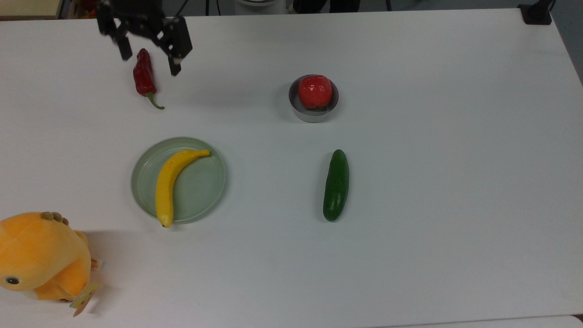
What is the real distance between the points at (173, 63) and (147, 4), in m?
0.11
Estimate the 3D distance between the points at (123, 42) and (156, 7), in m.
0.12
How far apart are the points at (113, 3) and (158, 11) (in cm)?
6.0
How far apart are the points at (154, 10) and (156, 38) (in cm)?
4.4
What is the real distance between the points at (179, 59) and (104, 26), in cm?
12.3
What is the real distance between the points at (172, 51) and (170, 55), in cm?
0.8
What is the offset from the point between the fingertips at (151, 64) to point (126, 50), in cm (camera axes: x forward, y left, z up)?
-0.6, 3.9, 2.3
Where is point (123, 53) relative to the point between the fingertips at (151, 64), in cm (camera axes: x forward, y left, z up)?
-1.2, 4.2, 1.6
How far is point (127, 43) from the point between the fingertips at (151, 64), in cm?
5.0
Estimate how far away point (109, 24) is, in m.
0.66
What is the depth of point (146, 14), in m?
0.59
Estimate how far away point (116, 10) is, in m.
0.57
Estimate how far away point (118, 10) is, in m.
0.57
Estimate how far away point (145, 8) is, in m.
0.57
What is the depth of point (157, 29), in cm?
60.8
